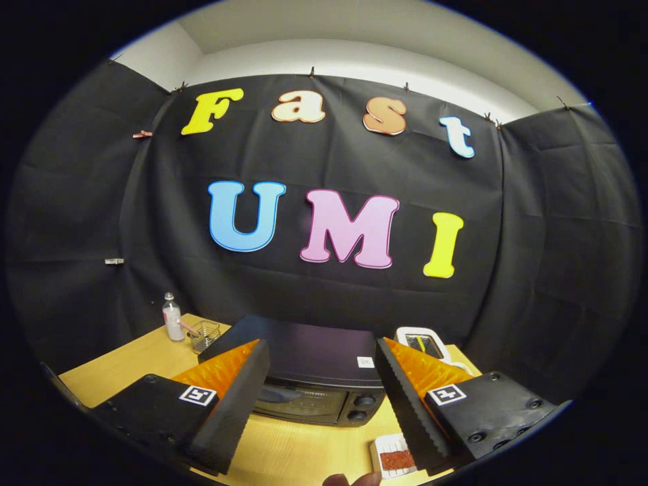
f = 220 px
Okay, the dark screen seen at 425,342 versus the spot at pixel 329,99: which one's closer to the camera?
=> dark screen seen at 425,342
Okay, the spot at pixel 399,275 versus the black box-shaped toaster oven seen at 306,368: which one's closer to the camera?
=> black box-shaped toaster oven seen at 306,368
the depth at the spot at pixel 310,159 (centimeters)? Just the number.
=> 80.4
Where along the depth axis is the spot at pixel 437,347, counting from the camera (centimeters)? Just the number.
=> 43.0
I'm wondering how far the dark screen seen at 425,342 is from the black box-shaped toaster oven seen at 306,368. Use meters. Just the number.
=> 0.335
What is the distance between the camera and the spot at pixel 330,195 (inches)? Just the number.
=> 31.9
